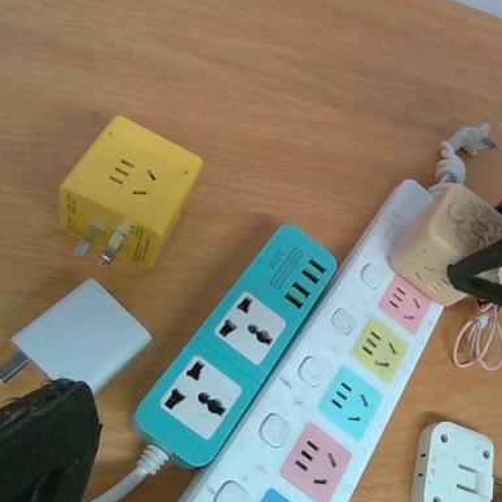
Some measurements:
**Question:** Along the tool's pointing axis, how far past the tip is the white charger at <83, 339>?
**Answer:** Ignoring sideways offset, the white charger at <83, 339> is ahead of the fingertips along the gripper's axis by 14 centimeters.

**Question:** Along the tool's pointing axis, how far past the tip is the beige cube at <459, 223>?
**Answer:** Ignoring sideways offset, the beige cube at <459, 223> is ahead of the fingertips along the gripper's axis by 23 centimeters.

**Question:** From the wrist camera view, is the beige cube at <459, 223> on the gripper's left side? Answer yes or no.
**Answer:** No.

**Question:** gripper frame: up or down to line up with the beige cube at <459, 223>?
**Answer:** To aim directly at the beige cube at <459, 223>, the end effector must shift, in its own frame, down.

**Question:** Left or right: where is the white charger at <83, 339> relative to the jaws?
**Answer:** In the photo, the white charger at <83, 339> is found to the left of the gripper.

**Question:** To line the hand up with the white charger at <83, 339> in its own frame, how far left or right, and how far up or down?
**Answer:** To line the gripper up with the white charger at <83, 339> in its own frame, it should move 13 centimeters to the left and 10 centimeters down.

